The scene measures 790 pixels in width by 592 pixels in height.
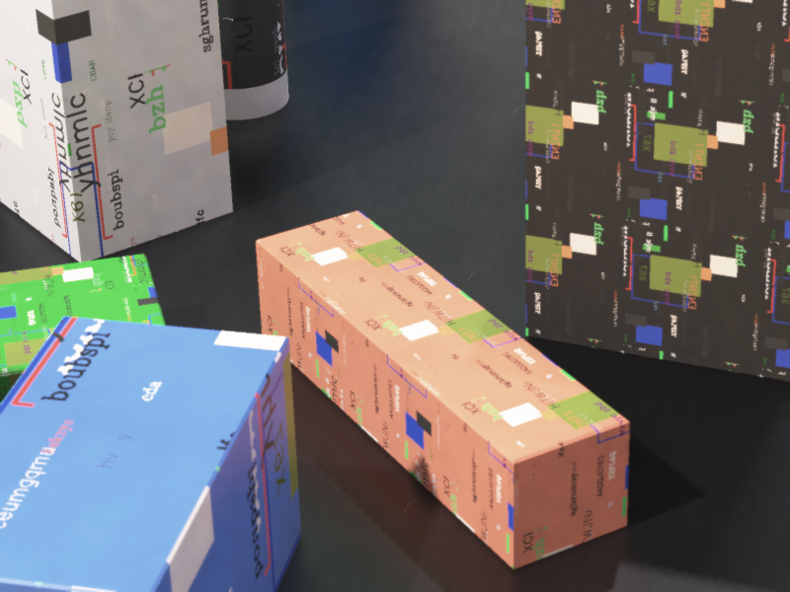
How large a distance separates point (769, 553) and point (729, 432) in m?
0.069

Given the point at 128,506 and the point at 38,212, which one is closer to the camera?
the point at 128,506

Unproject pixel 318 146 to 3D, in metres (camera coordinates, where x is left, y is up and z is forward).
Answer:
(0.033, 0.065, 0.940)

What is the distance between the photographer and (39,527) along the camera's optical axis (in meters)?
0.570

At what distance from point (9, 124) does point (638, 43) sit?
278 mm

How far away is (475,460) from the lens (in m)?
0.673

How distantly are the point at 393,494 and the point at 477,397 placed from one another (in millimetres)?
50

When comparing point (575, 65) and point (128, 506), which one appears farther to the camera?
point (575, 65)

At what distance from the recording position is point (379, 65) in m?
1.015

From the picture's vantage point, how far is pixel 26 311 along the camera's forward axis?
758mm

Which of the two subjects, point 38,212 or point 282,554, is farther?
point 38,212

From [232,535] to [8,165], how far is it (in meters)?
0.317

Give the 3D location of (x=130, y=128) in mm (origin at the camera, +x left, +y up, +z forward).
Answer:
(102, 65, 841)

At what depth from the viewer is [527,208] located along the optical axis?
76.7cm

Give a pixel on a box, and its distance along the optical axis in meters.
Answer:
(446,388), 0.688 meters

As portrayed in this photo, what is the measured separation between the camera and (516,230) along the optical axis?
2.845 ft

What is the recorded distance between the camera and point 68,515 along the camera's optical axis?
574 mm

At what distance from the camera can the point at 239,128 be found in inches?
37.73
